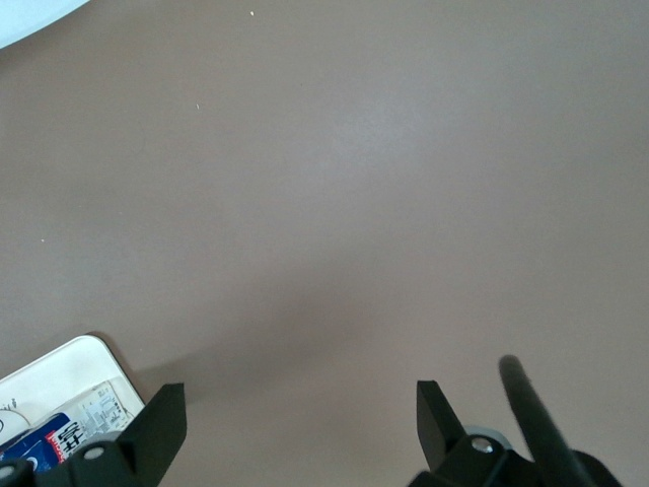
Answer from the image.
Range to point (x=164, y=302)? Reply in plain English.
About 62.8 cm from the camera.
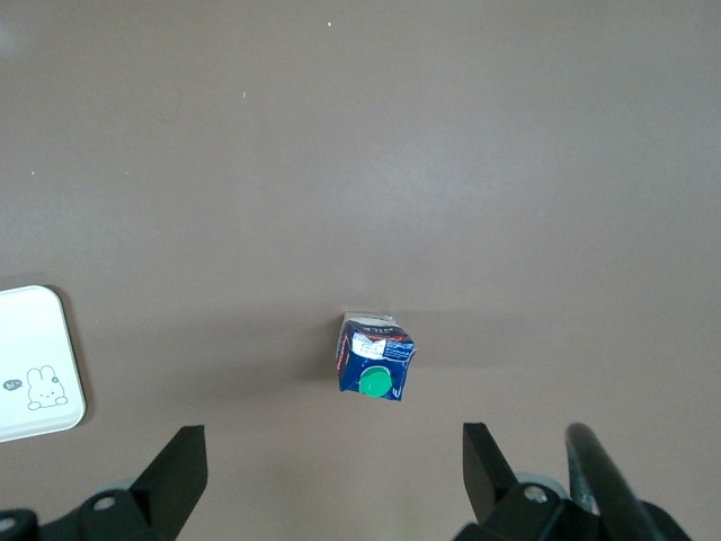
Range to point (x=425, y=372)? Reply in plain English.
About 66.1 cm from the camera.
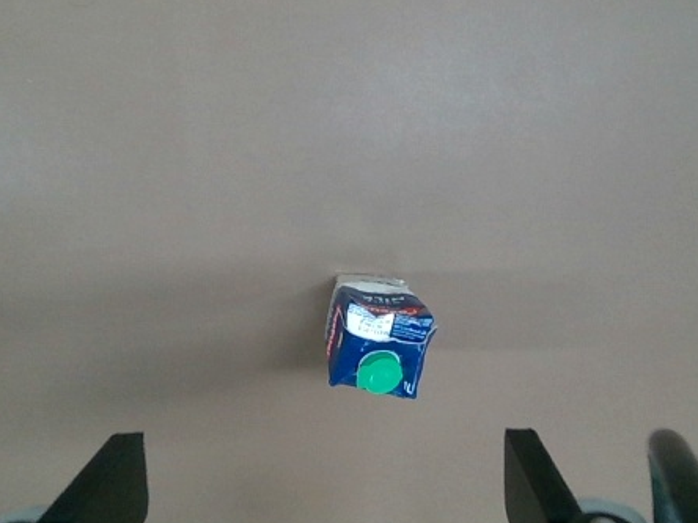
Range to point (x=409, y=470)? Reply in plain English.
About 68.6 cm from the camera.
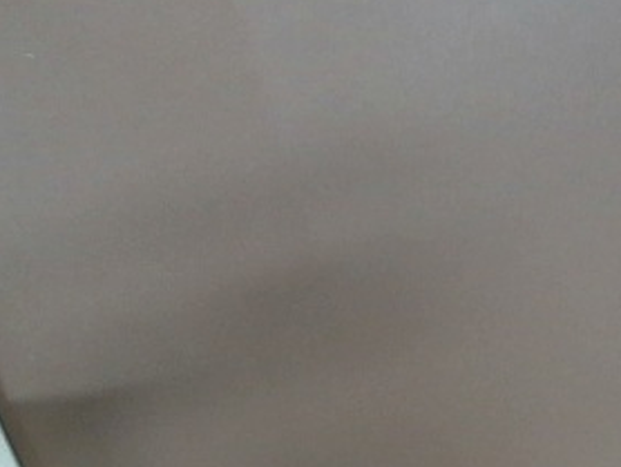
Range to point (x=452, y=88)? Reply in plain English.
About 58.4 cm from the camera.
